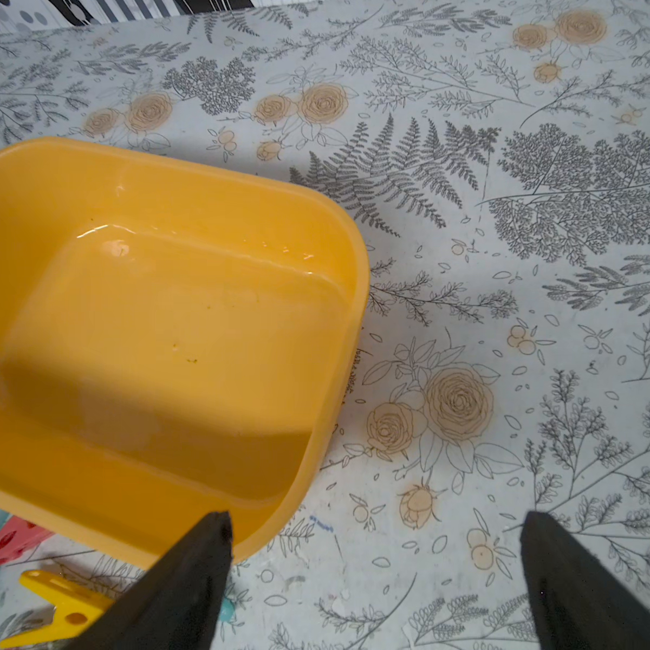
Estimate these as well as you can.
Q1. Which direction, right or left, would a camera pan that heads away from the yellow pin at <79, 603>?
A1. right

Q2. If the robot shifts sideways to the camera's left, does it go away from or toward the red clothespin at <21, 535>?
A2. toward

